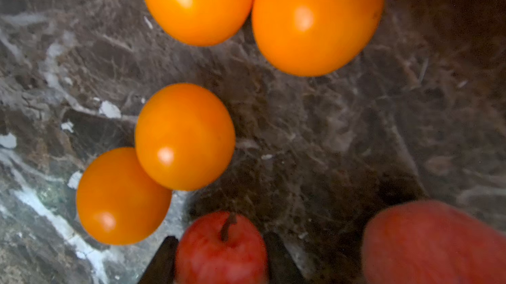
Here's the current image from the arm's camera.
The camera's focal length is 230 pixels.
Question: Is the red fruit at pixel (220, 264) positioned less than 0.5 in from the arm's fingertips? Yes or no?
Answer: No

